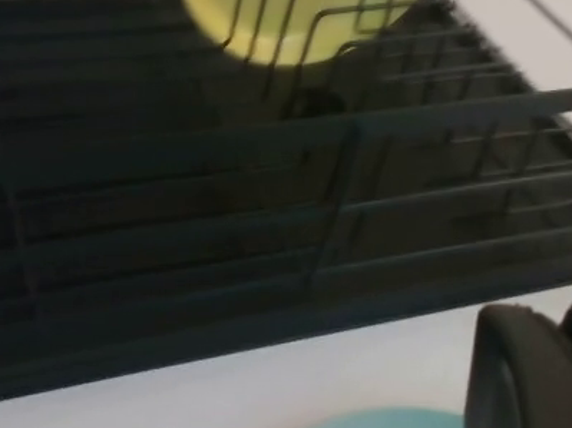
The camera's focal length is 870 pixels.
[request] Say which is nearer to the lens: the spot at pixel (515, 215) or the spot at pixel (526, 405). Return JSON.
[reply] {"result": "spot at pixel (526, 405)"}
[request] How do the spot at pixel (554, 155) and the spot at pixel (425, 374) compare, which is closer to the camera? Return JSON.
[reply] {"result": "spot at pixel (425, 374)"}
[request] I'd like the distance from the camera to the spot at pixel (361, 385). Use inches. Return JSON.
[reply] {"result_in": 16.1}
